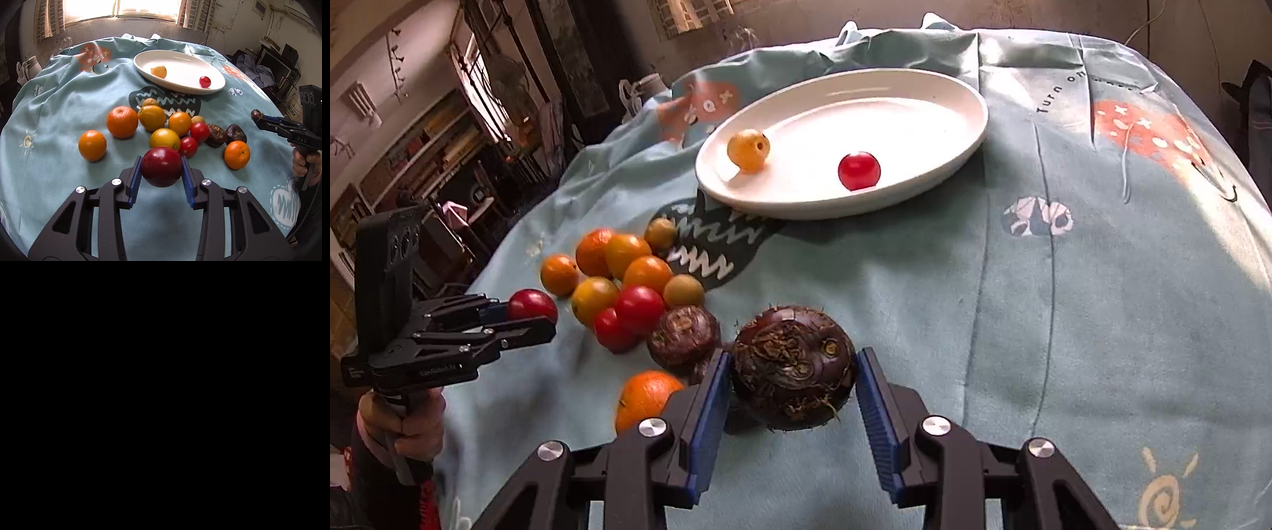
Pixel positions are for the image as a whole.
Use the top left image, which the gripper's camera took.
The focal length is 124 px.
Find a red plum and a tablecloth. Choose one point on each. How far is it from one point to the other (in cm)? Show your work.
Red plum: at (161, 165), depth ≈ 9.3 cm
Tablecloth: at (60, 104), depth ≈ 18.1 cm
Difference in the image plane ≈ 21.2 cm
Depth difference = 18.1 - 9.3 = 8.8 cm
Straight-line distance = √(difference in the image plane² + depth difference²) = √(21.2² + 8.8²) = 23.0 cm
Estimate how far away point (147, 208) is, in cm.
11.8
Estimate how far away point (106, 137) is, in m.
0.168
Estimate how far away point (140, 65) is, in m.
0.295
